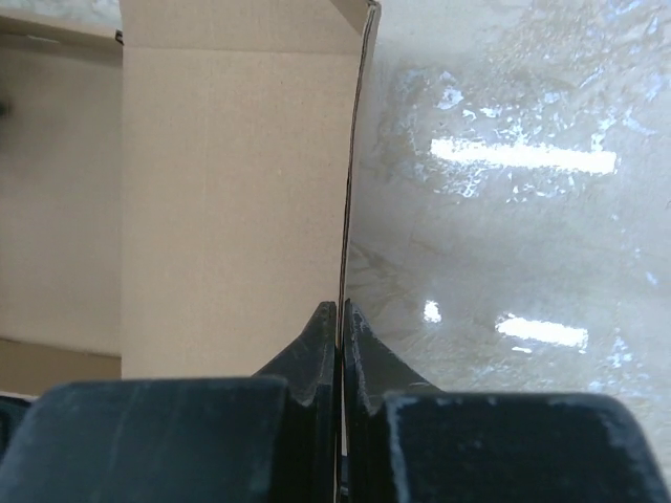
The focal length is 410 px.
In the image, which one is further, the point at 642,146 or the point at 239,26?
the point at 642,146

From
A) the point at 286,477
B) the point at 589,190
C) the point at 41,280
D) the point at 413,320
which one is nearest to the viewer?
the point at 286,477

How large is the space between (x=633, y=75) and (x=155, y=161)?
285 millimetres

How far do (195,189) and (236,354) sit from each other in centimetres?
9.7

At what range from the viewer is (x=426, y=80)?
0.275m

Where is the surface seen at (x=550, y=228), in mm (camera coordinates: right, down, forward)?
(134, -19, 266)

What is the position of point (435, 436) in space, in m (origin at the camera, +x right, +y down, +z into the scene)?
(0.007, 0.013, 0.031)

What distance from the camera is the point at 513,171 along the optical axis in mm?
267

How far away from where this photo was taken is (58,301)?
0.332 meters

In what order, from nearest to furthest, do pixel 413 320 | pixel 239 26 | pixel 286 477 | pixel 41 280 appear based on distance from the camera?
pixel 286 477, pixel 239 26, pixel 413 320, pixel 41 280

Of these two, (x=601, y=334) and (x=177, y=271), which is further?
(x=601, y=334)

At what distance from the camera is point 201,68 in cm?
21.4

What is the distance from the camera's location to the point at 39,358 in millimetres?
323

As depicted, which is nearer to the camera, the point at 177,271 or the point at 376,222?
the point at 177,271

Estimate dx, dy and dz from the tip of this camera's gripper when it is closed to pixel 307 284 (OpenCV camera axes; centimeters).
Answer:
(-1.8, -0.4, 7.5)

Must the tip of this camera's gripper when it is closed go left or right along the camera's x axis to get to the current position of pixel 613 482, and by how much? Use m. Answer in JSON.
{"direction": "right", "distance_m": 0.021}

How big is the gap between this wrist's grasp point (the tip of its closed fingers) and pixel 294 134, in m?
0.105

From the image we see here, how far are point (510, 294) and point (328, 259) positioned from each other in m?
0.136

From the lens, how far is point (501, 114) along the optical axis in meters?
0.265

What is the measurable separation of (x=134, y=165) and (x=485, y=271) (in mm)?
231

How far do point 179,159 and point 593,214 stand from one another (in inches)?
9.93

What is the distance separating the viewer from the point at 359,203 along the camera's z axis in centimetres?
29.8

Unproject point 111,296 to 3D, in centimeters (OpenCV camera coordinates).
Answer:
(-18.4, 3.0, 32.4)

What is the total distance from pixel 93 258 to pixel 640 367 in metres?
0.399

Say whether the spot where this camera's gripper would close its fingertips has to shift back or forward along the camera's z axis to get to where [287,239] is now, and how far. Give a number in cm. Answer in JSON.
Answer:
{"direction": "forward", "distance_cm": 7.3}

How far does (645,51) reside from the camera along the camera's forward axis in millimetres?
240

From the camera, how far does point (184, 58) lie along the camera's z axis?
215 millimetres
